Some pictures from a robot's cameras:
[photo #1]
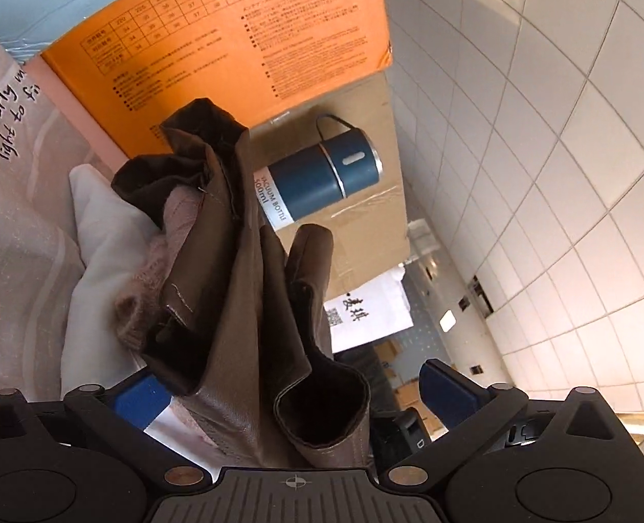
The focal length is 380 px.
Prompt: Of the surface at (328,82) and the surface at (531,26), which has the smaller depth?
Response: the surface at (328,82)

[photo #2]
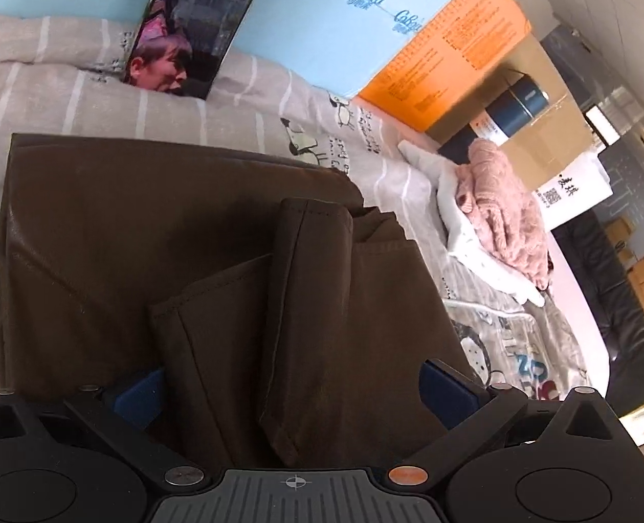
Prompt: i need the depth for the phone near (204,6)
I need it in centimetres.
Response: 22.1 cm

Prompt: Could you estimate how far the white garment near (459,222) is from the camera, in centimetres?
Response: 40.8 cm

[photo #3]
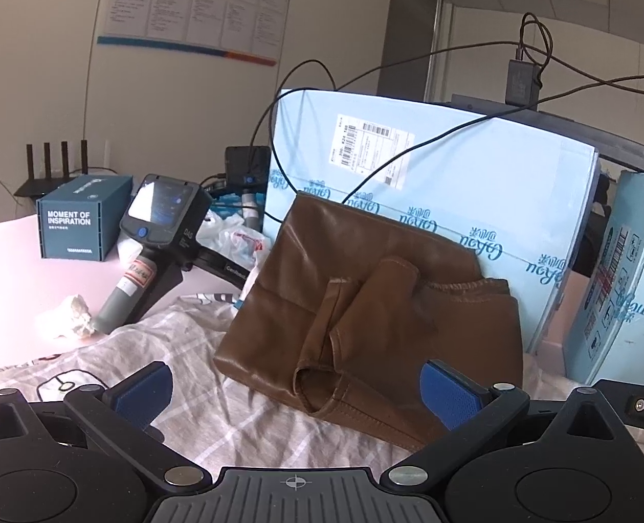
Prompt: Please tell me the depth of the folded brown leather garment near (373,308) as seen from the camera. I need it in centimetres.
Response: 32.2 cm

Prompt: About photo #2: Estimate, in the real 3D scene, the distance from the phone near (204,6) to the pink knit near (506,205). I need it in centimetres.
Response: 39.0 cm

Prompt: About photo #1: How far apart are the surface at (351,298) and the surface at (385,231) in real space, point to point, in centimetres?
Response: 26.8 cm

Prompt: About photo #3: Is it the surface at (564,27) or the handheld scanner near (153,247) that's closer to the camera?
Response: the handheld scanner near (153,247)

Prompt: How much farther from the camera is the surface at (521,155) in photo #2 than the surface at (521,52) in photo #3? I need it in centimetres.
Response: 33.1 cm

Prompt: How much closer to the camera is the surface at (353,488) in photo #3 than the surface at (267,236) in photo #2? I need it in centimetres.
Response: 14.5 cm

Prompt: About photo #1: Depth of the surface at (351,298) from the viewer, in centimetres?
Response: 86.5 cm

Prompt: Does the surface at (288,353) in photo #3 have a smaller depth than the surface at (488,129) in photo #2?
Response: yes

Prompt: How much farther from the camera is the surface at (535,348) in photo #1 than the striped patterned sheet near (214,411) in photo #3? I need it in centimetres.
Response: 399.6 cm

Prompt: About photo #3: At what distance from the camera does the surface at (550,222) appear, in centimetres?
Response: 35.2 cm

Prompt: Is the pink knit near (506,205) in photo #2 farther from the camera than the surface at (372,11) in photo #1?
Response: yes

